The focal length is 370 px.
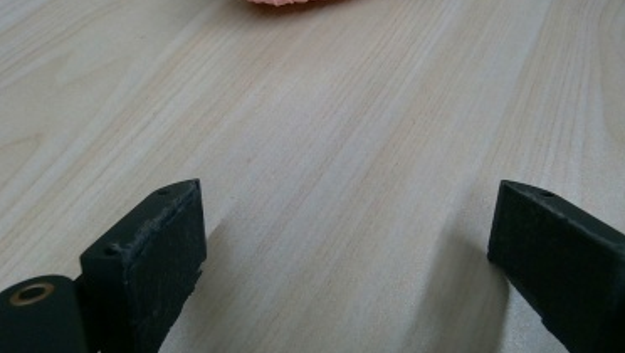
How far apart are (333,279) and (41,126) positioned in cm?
11.1

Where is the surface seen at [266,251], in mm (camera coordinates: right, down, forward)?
(-13, 21, 104)

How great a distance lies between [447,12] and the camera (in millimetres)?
152

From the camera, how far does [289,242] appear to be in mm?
105

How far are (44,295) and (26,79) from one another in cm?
11.6

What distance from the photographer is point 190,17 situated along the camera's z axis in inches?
5.94

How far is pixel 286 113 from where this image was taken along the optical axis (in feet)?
0.416

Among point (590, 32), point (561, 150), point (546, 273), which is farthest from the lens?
point (590, 32)

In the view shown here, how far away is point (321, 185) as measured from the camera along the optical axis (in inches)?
4.48

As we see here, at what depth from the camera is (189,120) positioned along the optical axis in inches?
4.95

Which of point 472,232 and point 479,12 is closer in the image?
point 472,232

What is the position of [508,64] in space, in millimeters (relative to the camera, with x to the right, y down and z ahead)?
(75, -43, 138)

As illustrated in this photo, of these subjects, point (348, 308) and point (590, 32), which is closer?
point (348, 308)

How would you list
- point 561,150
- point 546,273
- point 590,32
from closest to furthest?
point 546,273, point 561,150, point 590,32

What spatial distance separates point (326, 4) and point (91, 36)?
9.6cm

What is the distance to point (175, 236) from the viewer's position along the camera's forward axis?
0.242 ft

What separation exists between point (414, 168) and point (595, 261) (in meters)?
0.061

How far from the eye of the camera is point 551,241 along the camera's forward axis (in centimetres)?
7.0

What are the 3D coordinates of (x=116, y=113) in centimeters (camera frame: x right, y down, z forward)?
(-6.8, -2.2, 12.7)

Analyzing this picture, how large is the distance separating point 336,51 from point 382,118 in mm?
36

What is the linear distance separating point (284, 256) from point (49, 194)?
76 millimetres

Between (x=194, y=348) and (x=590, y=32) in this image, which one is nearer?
(x=194, y=348)

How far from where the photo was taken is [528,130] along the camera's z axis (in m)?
0.123
